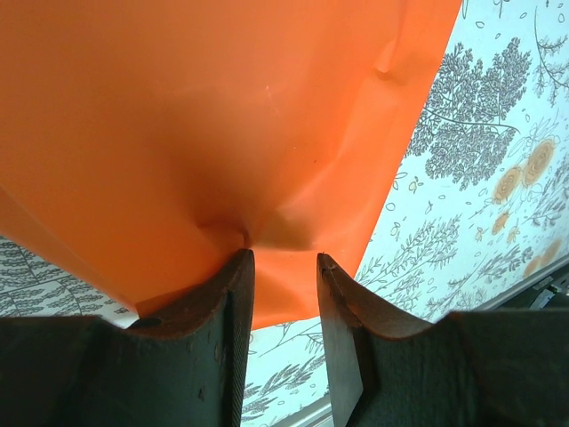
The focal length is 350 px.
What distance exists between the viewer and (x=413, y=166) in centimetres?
19.2

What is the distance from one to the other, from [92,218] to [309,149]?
84mm

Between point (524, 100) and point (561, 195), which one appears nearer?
point (524, 100)

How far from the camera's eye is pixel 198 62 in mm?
107

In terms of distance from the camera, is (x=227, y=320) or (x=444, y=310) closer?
(x=227, y=320)

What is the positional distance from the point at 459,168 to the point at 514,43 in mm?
74

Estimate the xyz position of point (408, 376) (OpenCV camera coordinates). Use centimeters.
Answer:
(2.1, 2.7, 5.7)

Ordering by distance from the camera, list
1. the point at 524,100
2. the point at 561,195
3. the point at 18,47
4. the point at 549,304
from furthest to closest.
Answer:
the point at 549,304 → the point at 561,195 → the point at 524,100 → the point at 18,47

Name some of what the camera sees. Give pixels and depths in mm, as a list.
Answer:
- paper [196, 116]: 115 mm

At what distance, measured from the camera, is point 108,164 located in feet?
0.352

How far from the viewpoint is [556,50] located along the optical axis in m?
0.220

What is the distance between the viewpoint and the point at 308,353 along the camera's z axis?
0.214m

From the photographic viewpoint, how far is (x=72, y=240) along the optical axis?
0.110 meters

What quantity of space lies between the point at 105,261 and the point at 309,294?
0.099m

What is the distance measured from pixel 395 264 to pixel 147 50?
18.6 centimetres

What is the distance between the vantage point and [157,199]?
12.1 centimetres

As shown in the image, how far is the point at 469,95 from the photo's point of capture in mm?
192

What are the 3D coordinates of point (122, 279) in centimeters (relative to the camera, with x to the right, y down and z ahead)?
(-5.7, 2.4, 12.5)
